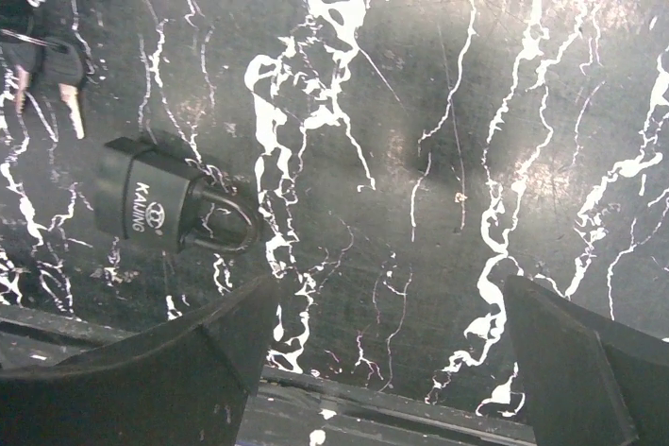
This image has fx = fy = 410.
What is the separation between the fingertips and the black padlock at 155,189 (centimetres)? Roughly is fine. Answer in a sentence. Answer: The black padlock at 155,189 is located 15 cm from the end effector's fingertips.
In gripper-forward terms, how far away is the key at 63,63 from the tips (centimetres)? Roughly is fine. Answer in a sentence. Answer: The along-axis distance from the fingertips to the key at 63,63 works out to 13 cm.
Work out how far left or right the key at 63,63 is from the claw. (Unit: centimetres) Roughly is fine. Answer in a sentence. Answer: For the fingers to line up with the key at 63,63, the hand should shift 17 cm to the left.
